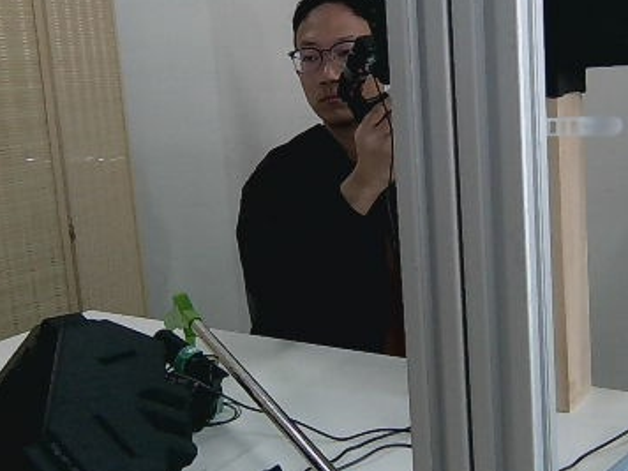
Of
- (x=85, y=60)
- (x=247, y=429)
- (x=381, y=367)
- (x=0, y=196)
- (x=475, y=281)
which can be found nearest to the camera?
(x=475, y=281)

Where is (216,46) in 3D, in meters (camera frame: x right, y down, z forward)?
(-0.346, -0.669, 2.879)

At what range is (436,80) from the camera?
340 millimetres

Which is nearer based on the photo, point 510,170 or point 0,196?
point 510,170

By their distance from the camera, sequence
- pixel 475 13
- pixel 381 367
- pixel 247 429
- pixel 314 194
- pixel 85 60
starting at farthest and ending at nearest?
pixel 85 60
pixel 314 194
pixel 381 367
pixel 247 429
pixel 475 13

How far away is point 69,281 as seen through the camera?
2324mm

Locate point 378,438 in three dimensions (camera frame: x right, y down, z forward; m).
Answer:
(0.079, 0.245, 1.000)

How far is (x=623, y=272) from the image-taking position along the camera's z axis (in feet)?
7.285

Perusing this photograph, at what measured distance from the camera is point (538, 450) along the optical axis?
0.355 m

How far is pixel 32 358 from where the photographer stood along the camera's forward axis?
0.885m

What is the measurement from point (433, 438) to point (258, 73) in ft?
8.258

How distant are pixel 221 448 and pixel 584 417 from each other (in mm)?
449

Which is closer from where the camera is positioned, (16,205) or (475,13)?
(475,13)

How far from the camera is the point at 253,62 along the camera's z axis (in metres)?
2.801

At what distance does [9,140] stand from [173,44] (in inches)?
39.32

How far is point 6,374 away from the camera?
885 millimetres

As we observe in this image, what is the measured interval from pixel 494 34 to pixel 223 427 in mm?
845

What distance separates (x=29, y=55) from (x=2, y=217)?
430 mm

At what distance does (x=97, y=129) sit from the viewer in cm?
241.0

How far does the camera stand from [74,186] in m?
2.322

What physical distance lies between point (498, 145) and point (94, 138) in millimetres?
2201

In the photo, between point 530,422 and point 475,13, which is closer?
point 475,13

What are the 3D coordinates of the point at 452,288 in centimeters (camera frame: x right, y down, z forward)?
(6.1, 2.3, 35.6)
